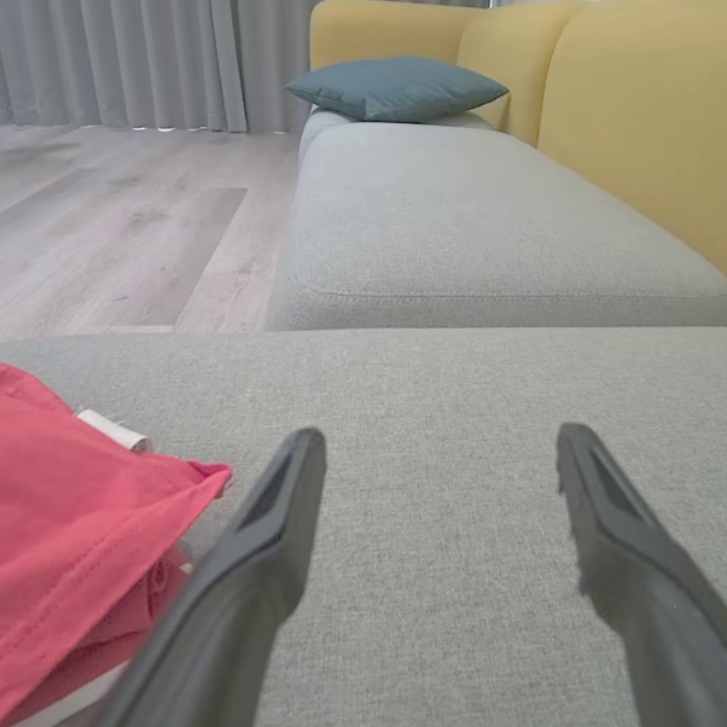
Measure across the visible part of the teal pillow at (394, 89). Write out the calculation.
Real size: about 64.6 cm
Opposite edges: (288, 89), (506, 89)
Size in the image = 506 - 288 = 218 px
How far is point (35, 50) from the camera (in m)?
3.079
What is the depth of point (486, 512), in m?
0.274
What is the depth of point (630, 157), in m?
1.063
